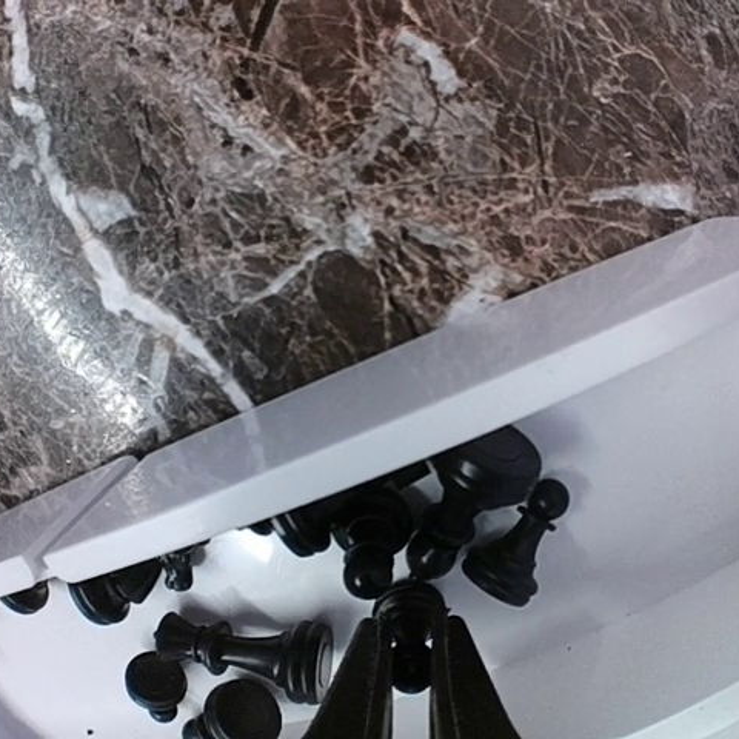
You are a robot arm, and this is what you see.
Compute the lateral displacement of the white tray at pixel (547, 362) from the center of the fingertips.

The left-right offset of the white tray at pixel (547, 362) with respect to the end effector is 14 millimetres right.

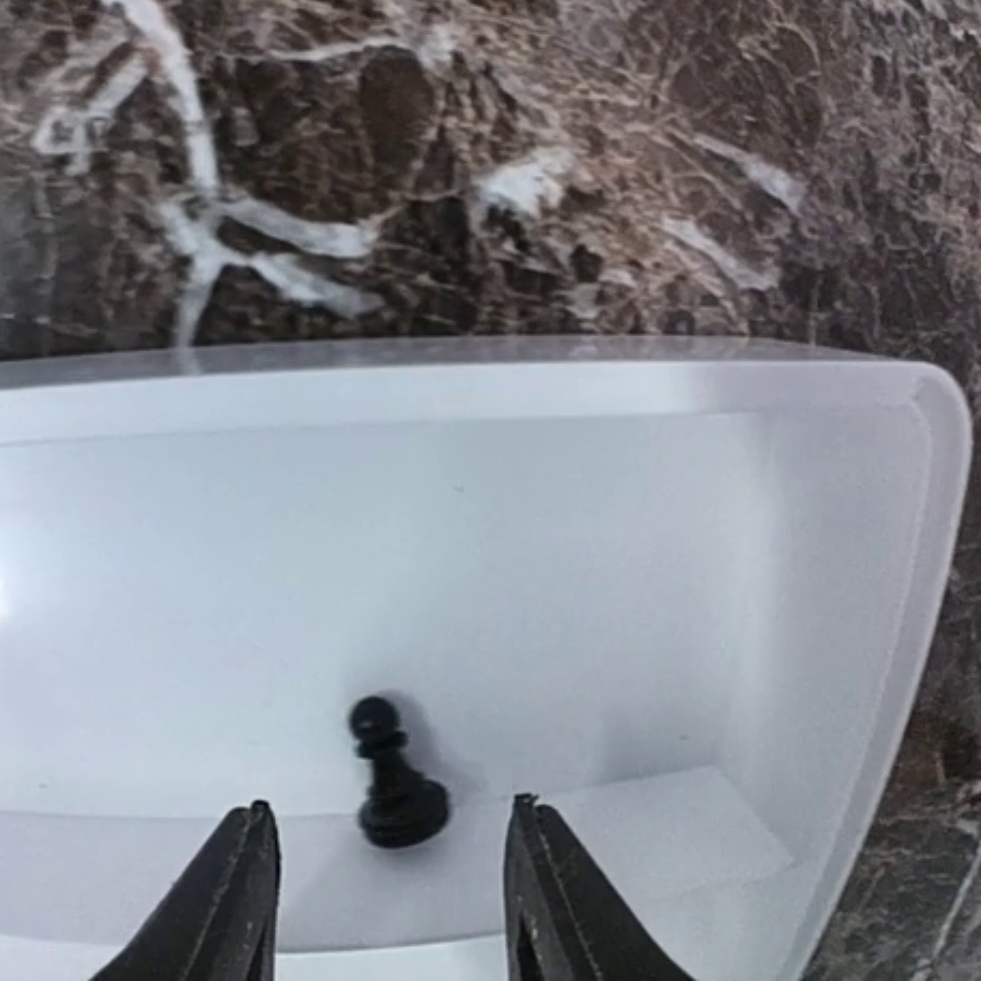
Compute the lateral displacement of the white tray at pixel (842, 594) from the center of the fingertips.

The left-right offset of the white tray at pixel (842, 594) with respect to the end effector is 66 millimetres right.

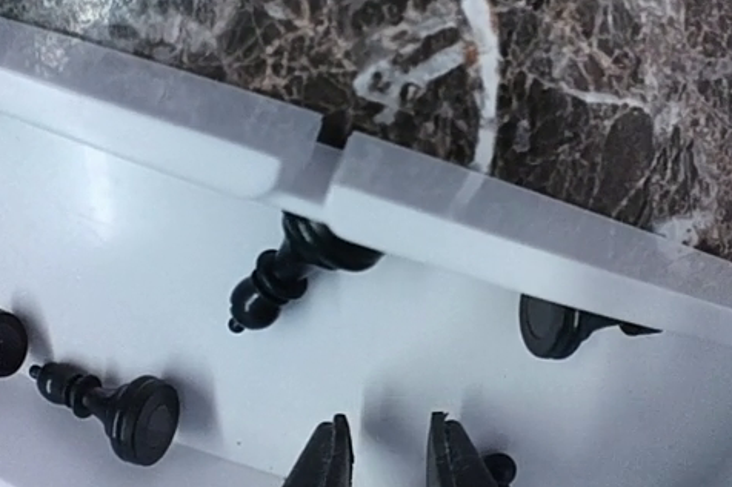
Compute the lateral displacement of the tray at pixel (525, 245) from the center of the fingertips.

The left-right offset of the tray at pixel (525, 245) with respect to the end effector is 14 millimetres right.

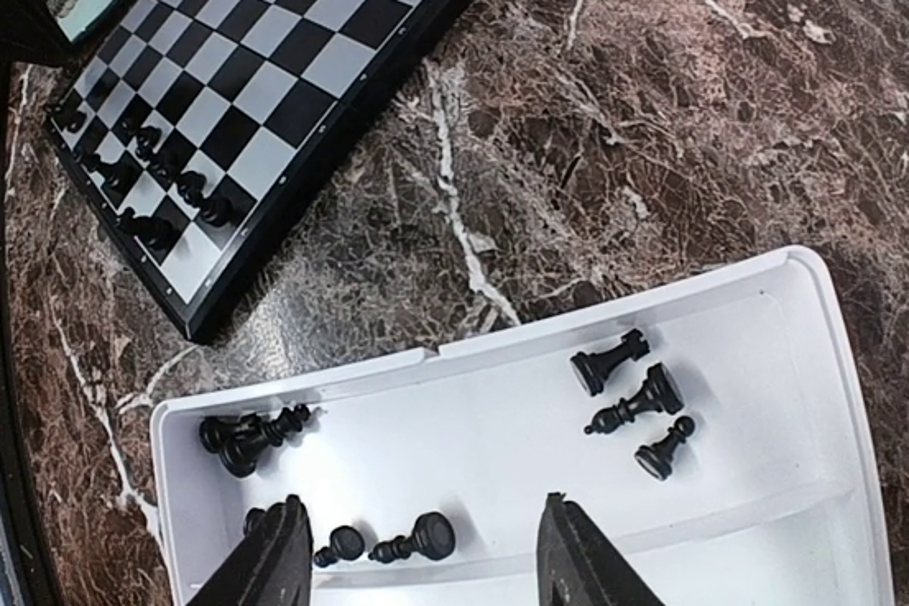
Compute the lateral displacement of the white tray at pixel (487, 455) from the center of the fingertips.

The left-right offset of the white tray at pixel (487, 455) with respect to the end effector is 25 millimetres right.

